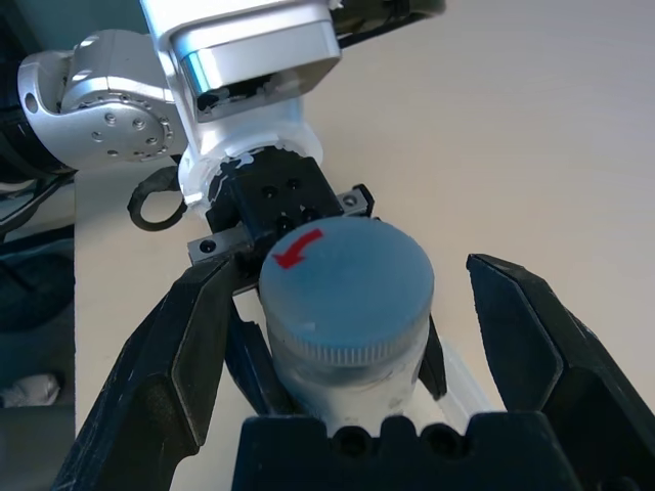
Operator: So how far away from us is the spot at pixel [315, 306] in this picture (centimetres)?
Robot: 9.9 centimetres
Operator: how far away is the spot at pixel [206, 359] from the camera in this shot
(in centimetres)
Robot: 9.3 centimetres
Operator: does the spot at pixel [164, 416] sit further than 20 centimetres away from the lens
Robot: No
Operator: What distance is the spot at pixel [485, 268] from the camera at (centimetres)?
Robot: 11.2 centimetres
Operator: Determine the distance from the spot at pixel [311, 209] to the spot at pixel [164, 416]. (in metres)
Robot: 0.086 metres
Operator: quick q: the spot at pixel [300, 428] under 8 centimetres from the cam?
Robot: Yes
